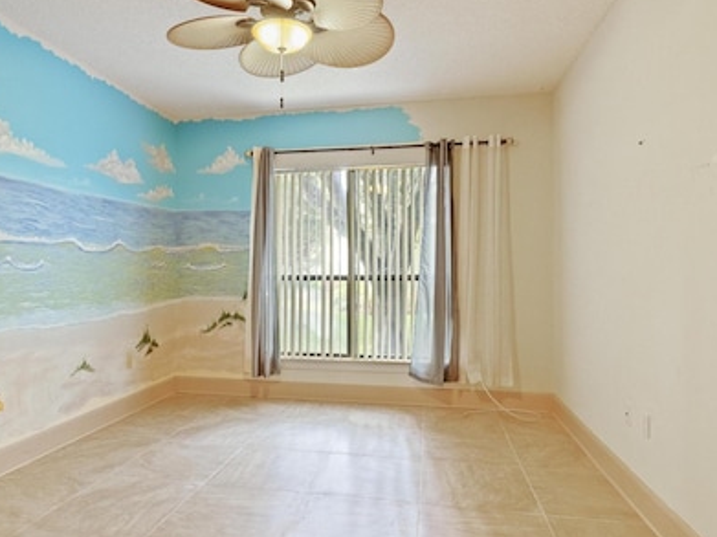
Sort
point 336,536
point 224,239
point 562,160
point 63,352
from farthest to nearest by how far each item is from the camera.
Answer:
point 224,239
point 562,160
point 63,352
point 336,536

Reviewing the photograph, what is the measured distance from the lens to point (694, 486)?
165 cm

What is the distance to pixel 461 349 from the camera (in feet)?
11.5

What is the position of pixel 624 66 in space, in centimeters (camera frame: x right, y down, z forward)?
(127, -98, 219)

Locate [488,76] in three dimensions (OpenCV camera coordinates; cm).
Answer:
(91, -138, 316)

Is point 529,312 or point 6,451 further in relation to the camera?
point 529,312

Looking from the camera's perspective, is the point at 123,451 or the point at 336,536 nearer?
the point at 336,536

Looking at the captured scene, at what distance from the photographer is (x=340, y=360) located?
3739 mm

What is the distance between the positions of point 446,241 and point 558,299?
3.02ft

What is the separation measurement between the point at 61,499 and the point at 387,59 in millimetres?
3073

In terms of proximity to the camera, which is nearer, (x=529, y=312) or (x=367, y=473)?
(x=367, y=473)

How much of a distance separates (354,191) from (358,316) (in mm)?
1069

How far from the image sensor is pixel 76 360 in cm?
274

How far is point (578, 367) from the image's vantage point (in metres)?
2.93

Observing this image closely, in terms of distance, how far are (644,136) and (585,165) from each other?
77 centimetres

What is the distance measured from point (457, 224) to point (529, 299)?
81cm

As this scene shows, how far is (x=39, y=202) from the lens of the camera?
246 cm

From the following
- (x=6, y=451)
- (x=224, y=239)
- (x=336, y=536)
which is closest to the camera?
(x=336, y=536)

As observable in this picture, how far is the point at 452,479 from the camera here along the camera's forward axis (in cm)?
234

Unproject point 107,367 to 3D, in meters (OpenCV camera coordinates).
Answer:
(-1.84, 0.72, 3.03)

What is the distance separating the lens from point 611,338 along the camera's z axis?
237 centimetres

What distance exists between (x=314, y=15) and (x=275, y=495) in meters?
2.16

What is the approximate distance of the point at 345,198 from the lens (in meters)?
3.72
